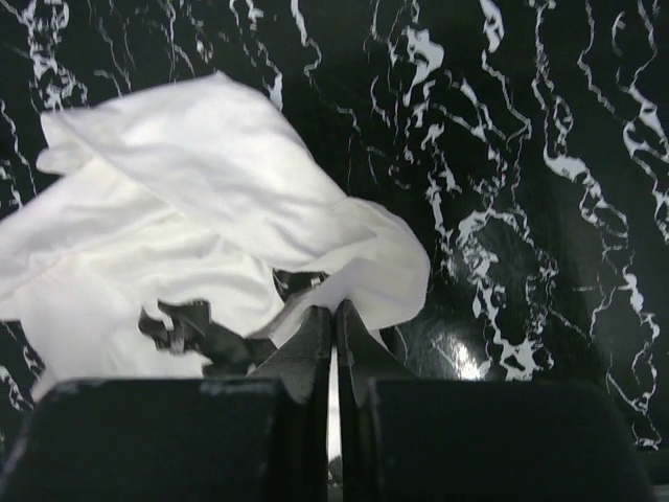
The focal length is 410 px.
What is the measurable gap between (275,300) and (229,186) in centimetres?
10.2

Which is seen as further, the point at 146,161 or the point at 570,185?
the point at 146,161

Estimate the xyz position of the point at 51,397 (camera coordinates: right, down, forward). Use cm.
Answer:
(-2.5, 1.2, 3.5)

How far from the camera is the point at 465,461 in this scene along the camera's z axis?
0.100 feet

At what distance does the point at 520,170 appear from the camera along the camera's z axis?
312 millimetres

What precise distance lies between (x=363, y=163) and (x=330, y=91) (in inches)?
2.57

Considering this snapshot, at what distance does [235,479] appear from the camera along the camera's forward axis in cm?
3.0

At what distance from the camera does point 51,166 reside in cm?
35.7

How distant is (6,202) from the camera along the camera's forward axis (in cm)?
42.3

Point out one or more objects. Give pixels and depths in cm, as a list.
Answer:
- white cloth [209, 178]: 34.0 cm

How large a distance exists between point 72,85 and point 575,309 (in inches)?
19.34

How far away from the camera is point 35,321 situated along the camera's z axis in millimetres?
379

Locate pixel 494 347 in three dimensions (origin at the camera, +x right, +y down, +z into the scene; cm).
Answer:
(12.7, 7.5, 33.2)

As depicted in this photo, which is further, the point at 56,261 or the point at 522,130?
the point at 56,261

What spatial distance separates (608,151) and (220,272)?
31.9cm

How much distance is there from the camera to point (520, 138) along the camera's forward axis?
30.9cm

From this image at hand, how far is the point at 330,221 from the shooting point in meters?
0.322

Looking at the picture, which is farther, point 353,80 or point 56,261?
point 56,261
